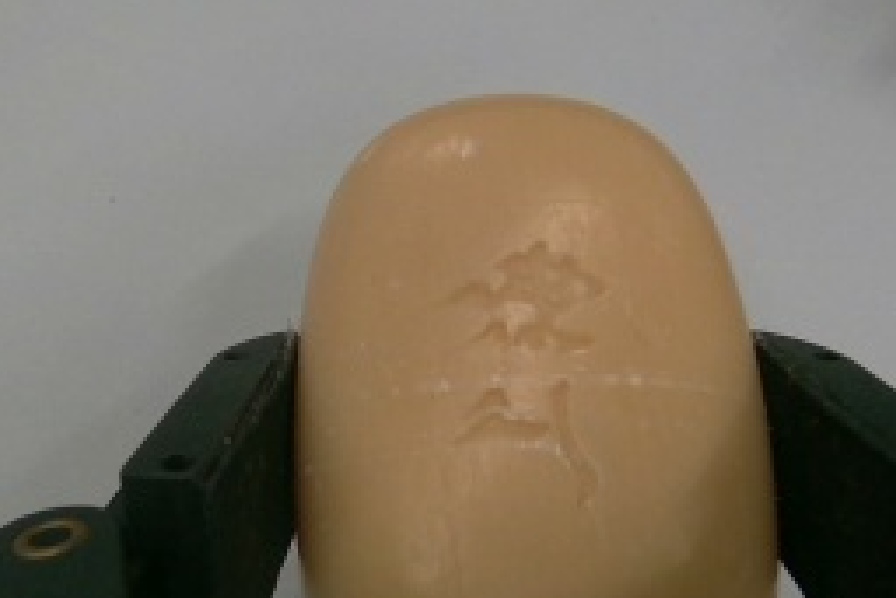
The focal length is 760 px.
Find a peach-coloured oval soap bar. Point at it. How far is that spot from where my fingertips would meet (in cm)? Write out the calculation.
Where the fingertips would meet: pixel (506, 393), depth ≈ 11.4 cm
Peach-coloured oval soap bar: pixel (537, 515), depth ≈ 7.7 cm
Ahead = object depth − fingertip depth = 7.7 − 11.4 = -3.7 cm
Right of the fingertips ≈ 0.0 cm
Down from the fingertips ≈ 1.0 cm
Straight-line distance = √(ahead² + right² + down²) = √((-3.7)² + 0.0² + 1.0²) = 3.8 cm
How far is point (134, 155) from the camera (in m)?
0.168
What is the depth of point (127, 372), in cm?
14.3
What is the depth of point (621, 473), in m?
0.079
